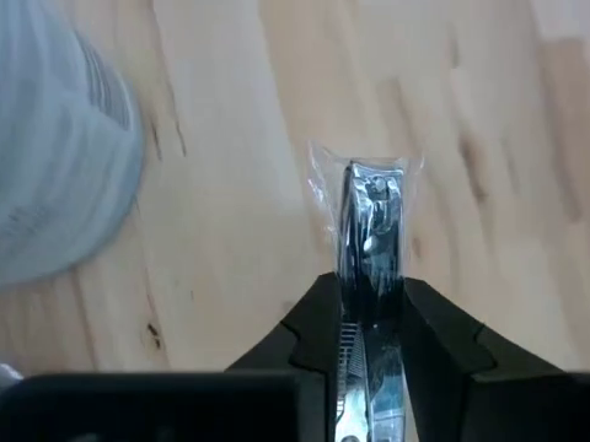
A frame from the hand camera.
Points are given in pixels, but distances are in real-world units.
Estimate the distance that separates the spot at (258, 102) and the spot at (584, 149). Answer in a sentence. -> It comes to 16.0 cm.
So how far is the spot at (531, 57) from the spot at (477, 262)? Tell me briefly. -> Somewhere around 10.5 cm.
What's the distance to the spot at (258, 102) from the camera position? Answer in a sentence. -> It's 17.6 cm away.
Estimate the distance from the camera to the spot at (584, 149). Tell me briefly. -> 18.4 cm from the camera.
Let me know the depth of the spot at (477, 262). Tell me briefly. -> Estimated at 17.9 cm.
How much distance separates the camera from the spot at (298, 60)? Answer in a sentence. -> The spot at (298, 60) sits about 17.8 cm away.
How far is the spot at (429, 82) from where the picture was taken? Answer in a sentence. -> Its depth is about 18.1 cm.
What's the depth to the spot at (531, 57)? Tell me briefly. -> 18.5 cm from the camera.
